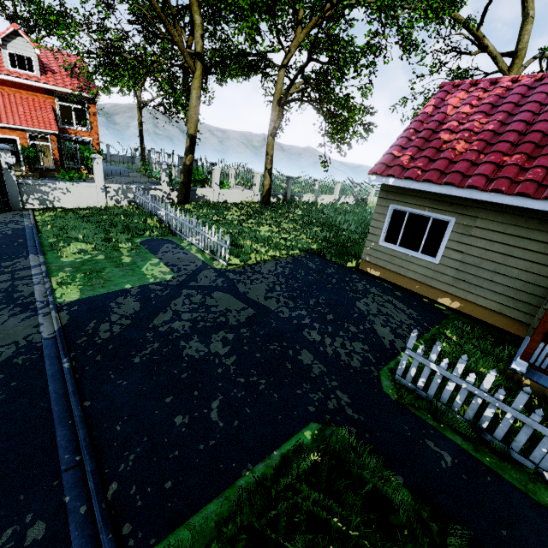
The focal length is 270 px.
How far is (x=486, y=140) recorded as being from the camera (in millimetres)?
7508

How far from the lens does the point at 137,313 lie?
596 cm

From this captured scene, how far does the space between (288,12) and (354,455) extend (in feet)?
62.2

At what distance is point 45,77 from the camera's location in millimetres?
20594

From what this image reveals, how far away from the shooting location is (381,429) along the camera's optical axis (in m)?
4.03

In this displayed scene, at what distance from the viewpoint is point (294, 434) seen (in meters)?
3.79

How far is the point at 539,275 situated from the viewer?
663 centimetres

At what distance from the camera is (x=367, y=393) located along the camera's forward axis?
4.65 meters

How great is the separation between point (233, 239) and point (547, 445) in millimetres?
9559

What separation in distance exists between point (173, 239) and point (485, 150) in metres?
10.6

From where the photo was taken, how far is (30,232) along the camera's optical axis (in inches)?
388

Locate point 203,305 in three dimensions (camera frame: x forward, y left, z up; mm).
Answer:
(6566, 1693, -749)

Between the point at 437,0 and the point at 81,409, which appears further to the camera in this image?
the point at 437,0

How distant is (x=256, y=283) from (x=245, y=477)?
5215 mm

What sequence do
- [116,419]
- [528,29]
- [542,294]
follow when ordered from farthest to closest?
1. [528,29]
2. [542,294]
3. [116,419]

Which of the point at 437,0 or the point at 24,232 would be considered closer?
the point at 24,232

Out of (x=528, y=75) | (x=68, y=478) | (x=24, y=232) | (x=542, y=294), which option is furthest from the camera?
(x=24, y=232)

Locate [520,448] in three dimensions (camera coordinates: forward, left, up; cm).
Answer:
(375, -337, -238)

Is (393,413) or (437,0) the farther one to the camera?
(437,0)

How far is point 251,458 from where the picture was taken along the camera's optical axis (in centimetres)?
343

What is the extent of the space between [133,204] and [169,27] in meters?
8.39

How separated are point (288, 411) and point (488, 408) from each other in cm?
289

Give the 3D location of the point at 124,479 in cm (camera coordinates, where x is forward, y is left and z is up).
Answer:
(310, 169, -233)
